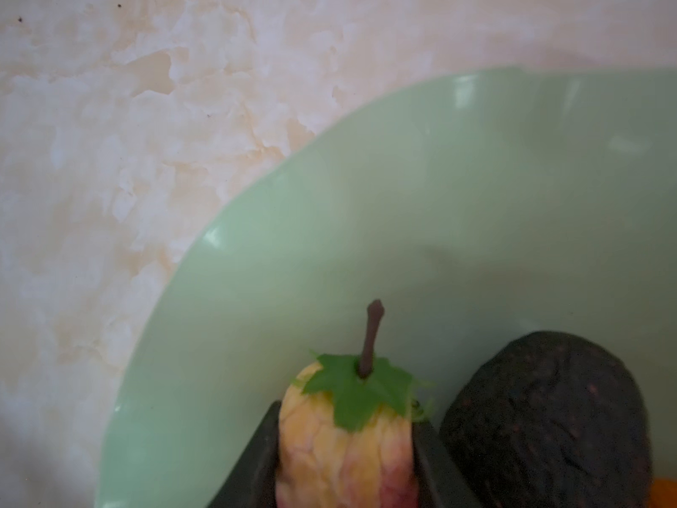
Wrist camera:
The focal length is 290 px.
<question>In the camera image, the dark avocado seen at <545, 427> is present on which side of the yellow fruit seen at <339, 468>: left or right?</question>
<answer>right</answer>
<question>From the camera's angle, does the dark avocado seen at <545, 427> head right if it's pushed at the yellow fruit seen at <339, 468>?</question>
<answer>no</answer>
